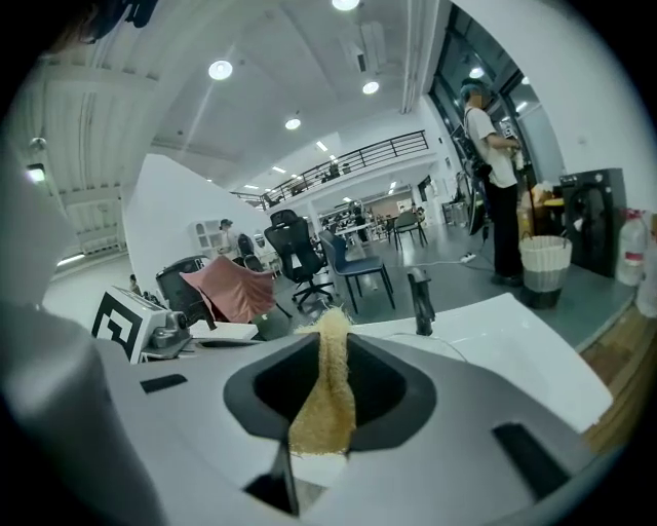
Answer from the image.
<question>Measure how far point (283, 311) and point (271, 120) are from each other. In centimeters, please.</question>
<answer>Looks like 527.8 centimeters.</answer>
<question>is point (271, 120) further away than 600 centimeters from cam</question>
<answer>No.</answer>
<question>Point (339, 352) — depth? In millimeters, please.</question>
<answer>Estimated at 97 millimeters.</answer>
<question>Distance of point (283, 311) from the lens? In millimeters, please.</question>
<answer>That's 1665 millimeters.</answer>
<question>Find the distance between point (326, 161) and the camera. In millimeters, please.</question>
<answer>Around 5184 millimeters.</answer>
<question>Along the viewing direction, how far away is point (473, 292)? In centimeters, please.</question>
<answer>It's about 105.2 centimeters away.</answer>
